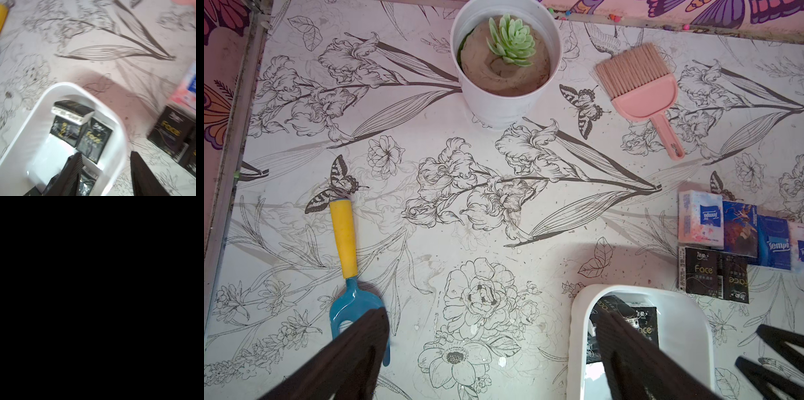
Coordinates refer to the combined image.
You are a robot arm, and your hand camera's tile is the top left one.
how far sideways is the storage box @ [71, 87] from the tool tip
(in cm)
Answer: 6.2 cm to the left
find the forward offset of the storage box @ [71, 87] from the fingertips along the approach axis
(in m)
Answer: 0.113 m
